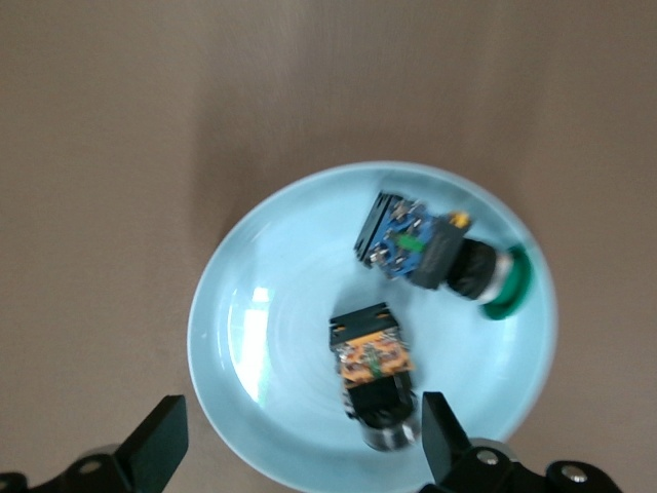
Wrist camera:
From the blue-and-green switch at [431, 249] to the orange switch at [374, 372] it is 0.069 meters.
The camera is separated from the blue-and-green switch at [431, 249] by 0.173 meters.
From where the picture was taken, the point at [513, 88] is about 0.190 meters away.
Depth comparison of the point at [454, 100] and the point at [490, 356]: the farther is the point at [490, 356].
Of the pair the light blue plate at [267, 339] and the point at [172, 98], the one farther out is the light blue plate at [267, 339].
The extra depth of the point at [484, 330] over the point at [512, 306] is 0.038 meters.
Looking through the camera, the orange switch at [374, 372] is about 0.196 meters away.
